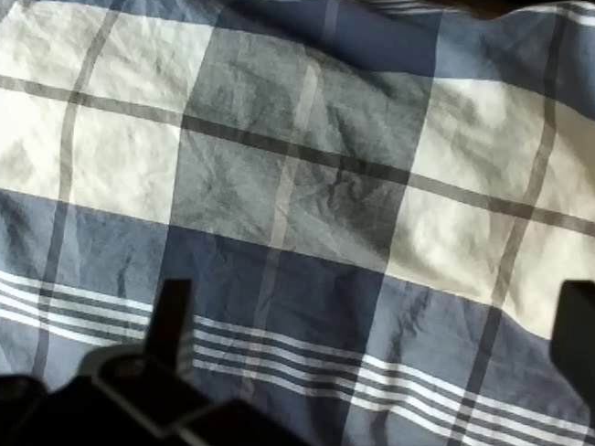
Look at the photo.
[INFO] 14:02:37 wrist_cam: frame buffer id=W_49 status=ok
How far is point (x=489, y=367) from me, looking through this camera? (Unit: centimeters)
46.9 centimetres
Give me the range from the camera to the plaid cover at (x=292, y=129). (Unit: centimeters)
45.2 centimetres
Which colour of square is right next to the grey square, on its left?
A cream-coloured square.
What's the camera depth reading for point (x=195, y=205)? (Unit: centimeters)
46.6 centimetres
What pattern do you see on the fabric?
A plaid pattern with stripes.
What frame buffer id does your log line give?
The frame buffer id in the log is W_49.
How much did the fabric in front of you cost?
I can't tell from the photo.
